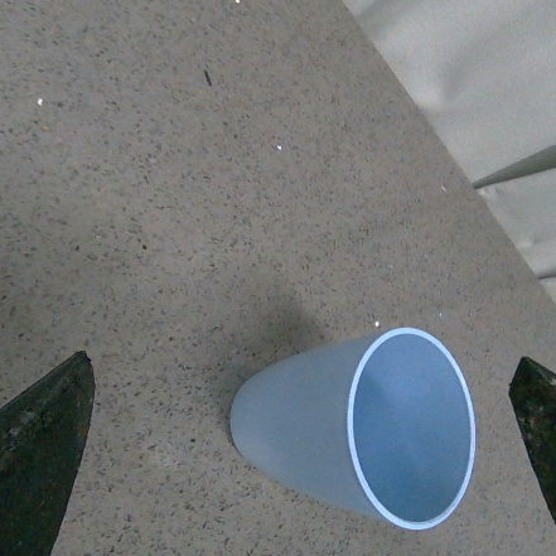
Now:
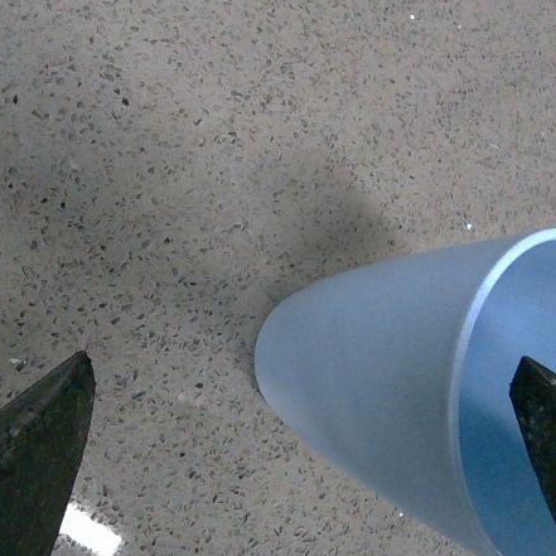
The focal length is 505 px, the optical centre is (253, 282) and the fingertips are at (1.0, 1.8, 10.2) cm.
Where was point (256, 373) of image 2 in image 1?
[231, 431]
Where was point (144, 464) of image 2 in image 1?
[155, 498]
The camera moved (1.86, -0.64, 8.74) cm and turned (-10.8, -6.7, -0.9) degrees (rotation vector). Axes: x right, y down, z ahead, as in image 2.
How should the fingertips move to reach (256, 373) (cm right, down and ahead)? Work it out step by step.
Match in image 1: (231, 431)
Lens distortion: small
Without the rotation = (231, 431) rotated by (10.8, 6.7, 0.9) degrees = (289, 332)
Disparity in y = 332 − 373 = -41 px
Pixels from centre = 332 − 282 = 50 px
Depth = (focal length × move down − pixels from centre × move ahead) ÷ disparity = (505 × (-0.64) − 50 × 8.74) ÷ (-41) = (-323.2 − 437) ÷ (-41) = -760.2 ÷ (-41) = 18.5 cm
Right of the camera = (x − centre x) × depth ÷ focal length = (256 − 253) × 18.5 ÷ 505 = 0.1 cm
Down from the camera = (y − centre y) × depth ÷ focal length = (373 − 282) × 18.5 ÷ 505 = 3.3 cm
Offset = (right, down, depth) − fingertips = (0.1, 3.3, 18.5) − (1.0, 1.8, 10.2) = (-0.9, 1.5, 8.3) cm
Between the fingers? no
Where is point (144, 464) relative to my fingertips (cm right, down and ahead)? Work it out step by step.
Match in image 1: (155, 498)
Lens distortion: small
Without the rotation = (155, 498) rotated by (10.8, 6.7, 0.9) degrees = (217, 389)
Disparity in y = 389 − 464 = -75 px
Pixels from centre = 389 − 282 = 107 px
Depth = (focal length × move down − pixels from centre × move ahead) ÷ disparity = (505 × (-0.64) − 107 × 8.74) ÷ (-75) = (-323.2 − 935.18) ÷ (-75) = -1258.38 ÷ (-75) = 16.8 cm
Right of the camera = (x − centre x) × depth ÷ focal length = (144 − 253) × 16.8 ÷ 505 = -3.6 cm
Down from the camera = (y − centre y) × depth ÷ focal length = (464 − 282) × 16.8 ÷ 505 = 6.1 cm
Offset = (right, down, depth) − fingertips = (-3.6, 6.1, 16.8) − (1.0, 1.8, 10.2) = (-4.6, 4.3, 6.6) cm
Between the fingers? no
